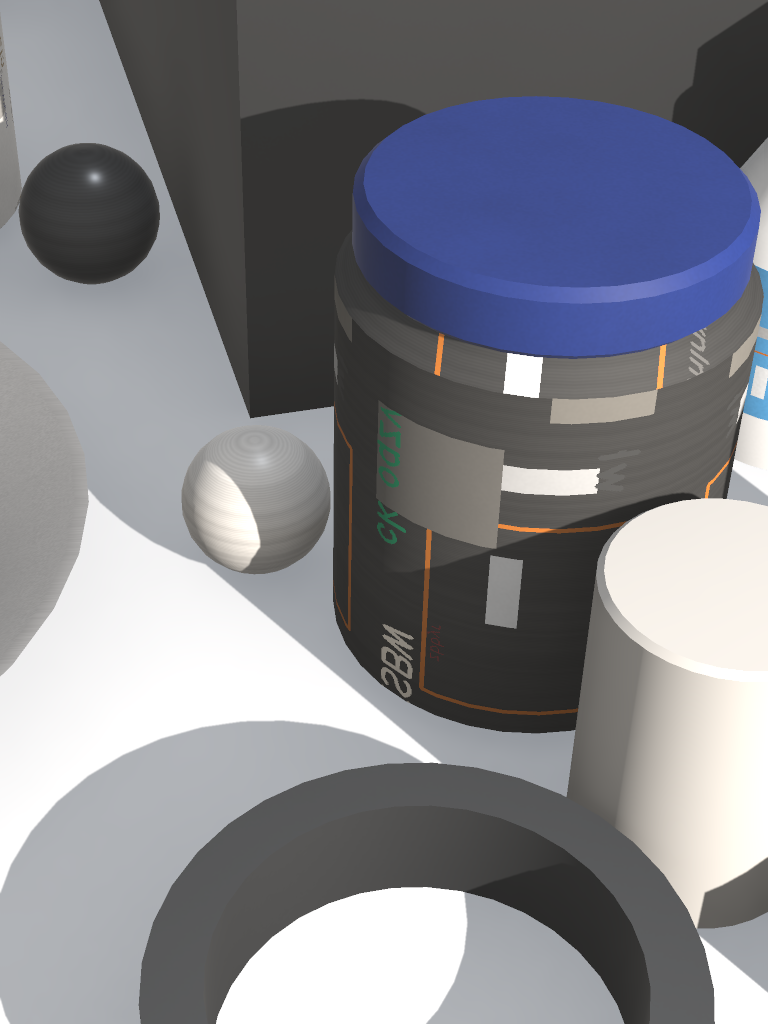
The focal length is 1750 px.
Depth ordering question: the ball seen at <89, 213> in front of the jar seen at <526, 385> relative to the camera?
No.
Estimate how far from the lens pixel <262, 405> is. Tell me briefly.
Its depth is about 46 cm.
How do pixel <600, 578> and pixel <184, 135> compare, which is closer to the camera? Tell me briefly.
That's pixel <600, 578>.
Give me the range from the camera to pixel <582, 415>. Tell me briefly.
Looks like 31 cm.
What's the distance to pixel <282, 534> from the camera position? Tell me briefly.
Its depth is about 39 cm.
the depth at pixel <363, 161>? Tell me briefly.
I'd say 34 cm.
